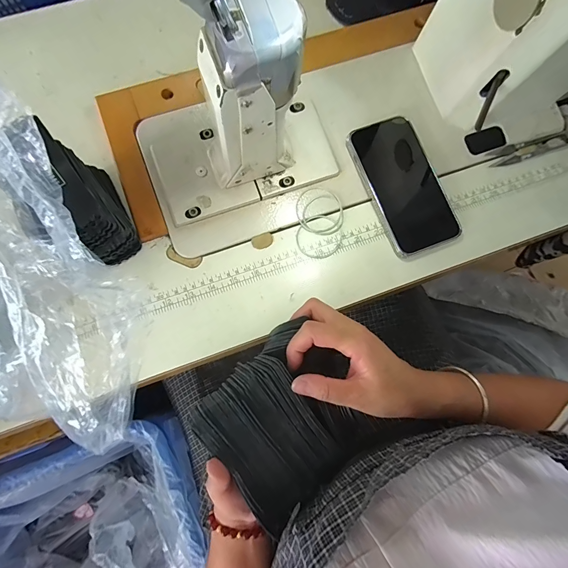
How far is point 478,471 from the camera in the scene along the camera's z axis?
8.74 inches

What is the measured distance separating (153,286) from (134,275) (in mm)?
25

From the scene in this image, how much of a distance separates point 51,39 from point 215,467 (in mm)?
588

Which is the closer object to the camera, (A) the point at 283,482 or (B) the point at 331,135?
(A) the point at 283,482

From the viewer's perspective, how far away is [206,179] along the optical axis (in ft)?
1.208

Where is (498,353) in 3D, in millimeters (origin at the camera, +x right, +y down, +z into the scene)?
(420, 137, 636)

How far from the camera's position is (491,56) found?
320 millimetres

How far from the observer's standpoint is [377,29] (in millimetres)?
433

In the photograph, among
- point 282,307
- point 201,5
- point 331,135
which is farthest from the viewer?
point 331,135

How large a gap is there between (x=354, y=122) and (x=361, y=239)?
0.144 metres

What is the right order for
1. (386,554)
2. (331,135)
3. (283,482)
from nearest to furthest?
(386,554) < (283,482) < (331,135)

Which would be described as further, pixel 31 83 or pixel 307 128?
pixel 31 83

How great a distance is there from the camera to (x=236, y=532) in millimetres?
309

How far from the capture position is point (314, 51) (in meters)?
0.455

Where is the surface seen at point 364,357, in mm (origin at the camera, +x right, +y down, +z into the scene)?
(66, 60, 267)

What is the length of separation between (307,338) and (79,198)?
227mm

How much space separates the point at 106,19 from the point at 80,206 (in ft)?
1.207

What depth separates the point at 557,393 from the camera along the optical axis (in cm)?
33.2

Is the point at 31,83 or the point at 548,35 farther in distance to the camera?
the point at 31,83

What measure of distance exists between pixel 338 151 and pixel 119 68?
1.059ft

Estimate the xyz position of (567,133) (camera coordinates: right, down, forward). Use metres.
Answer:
(0.357, -0.190, 0.410)

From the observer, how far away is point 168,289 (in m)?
0.357

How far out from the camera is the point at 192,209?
1.196ft
